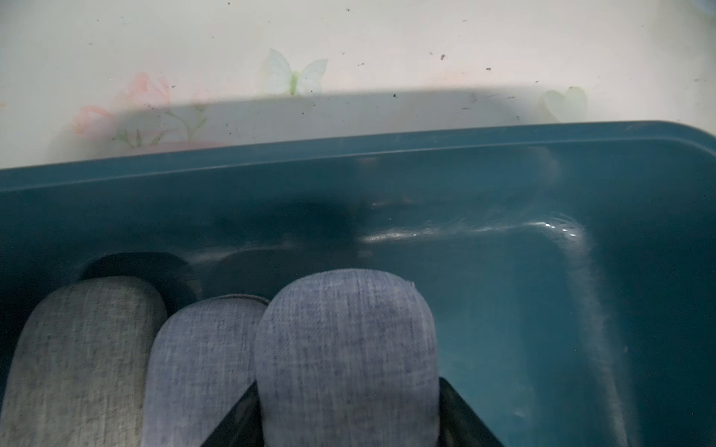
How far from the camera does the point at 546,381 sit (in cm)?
14.8

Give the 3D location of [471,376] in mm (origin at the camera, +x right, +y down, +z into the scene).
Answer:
(71, 76, 146)

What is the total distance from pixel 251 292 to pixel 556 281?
0.605ft

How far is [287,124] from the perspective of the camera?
164 millimetres

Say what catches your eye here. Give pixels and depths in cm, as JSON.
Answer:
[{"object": "grey case", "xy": [77, 356], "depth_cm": 10.9}, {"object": "lilac case", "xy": [201, 368], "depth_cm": 10.3}]

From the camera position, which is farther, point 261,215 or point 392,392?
point 261,215

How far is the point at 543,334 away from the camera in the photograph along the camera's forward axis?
0.151m

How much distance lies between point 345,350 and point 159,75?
200 mm

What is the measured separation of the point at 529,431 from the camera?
145 mm

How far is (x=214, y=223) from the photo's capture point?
0.122m

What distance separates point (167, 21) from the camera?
0.168m

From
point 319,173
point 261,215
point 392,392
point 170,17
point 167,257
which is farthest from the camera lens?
point 170,17

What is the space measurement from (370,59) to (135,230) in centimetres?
16.9

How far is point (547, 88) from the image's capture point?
0.178 m

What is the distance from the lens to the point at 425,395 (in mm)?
77

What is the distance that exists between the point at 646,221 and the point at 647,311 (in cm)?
4.8

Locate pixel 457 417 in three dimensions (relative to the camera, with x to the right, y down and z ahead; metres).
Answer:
(0.031, 0.049, 0.073)

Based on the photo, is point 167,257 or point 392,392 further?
point 167,257
